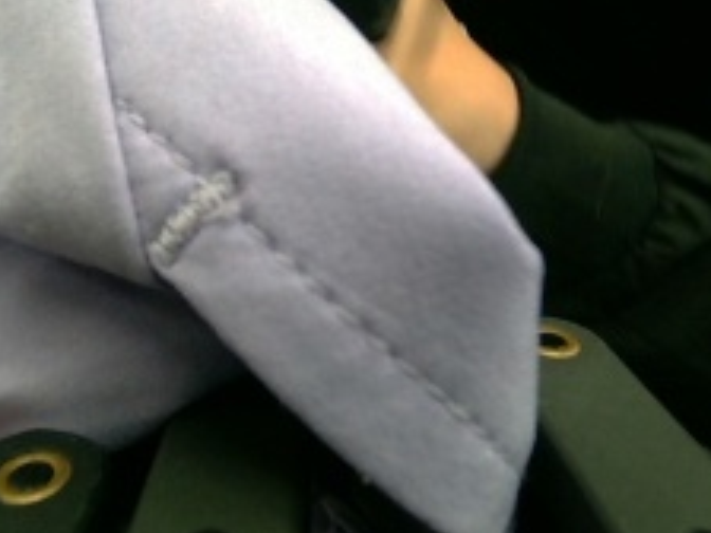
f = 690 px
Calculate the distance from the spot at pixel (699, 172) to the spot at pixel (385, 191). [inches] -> 10.0 in
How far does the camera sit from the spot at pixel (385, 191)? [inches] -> 2.4 in
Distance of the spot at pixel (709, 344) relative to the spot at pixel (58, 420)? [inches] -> 10.1 in
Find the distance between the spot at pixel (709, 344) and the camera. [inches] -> 10.6 in
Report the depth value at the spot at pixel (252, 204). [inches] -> 2.4 in
